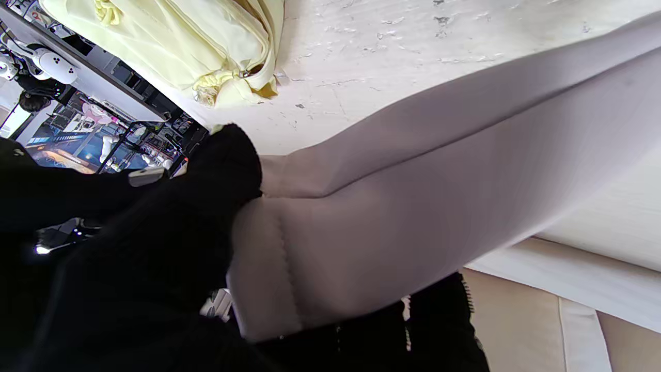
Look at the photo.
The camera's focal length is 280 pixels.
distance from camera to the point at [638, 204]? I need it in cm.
Roughly 24.4 cm.
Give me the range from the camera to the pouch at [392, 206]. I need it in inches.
Estimated at 3.8 in.
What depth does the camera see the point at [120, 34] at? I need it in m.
Its depth is about 0.355 m.
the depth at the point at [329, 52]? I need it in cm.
Estimated at 29.4 cm.
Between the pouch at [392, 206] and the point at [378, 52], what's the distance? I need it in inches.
It comes to 8.2 in.
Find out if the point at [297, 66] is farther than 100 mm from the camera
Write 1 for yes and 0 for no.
1
